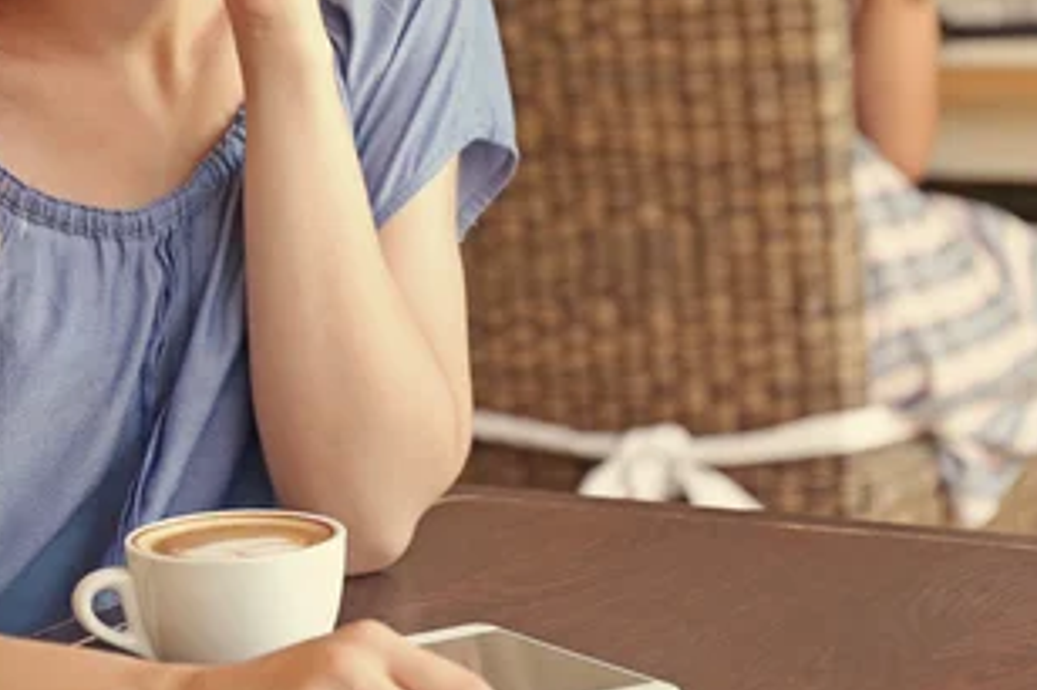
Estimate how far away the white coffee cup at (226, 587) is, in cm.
150.2
